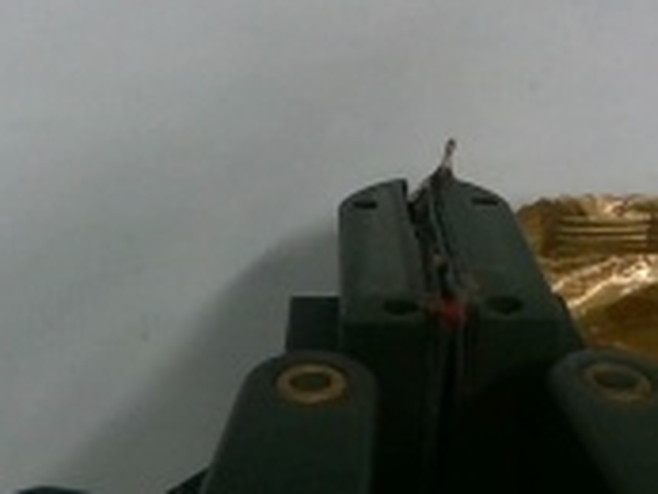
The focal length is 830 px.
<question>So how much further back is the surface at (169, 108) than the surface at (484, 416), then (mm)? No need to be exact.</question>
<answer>48 millimetres, approximately.</answer>
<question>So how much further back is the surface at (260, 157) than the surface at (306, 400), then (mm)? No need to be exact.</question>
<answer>54 millimetres, approximately.</answer>
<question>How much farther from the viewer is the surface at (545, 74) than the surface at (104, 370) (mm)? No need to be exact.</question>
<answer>Something like 20 millimetres.</answer>
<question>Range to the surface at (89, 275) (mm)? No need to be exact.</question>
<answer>About 116 millimetres from the camera.</answer>
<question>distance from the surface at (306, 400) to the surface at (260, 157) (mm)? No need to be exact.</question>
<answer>My estimate is 61 millimetres.</answer>
